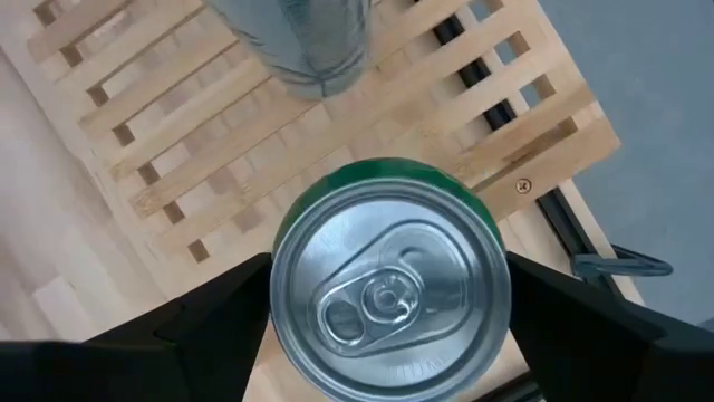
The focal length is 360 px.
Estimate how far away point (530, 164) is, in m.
0.196
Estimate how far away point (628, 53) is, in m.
1.073
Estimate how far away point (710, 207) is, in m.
1.096
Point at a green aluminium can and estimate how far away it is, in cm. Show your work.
Pixel: (391, 280)
Edges: (271, 279), (509, 279)
Size in the image = 509 − 271 = 238 px
True size ≈ 5.7 cm
Distance from the camera = focal length × true size ÷ size in the image = 360 × 5.7 ÷ 238 = 8.6 cm
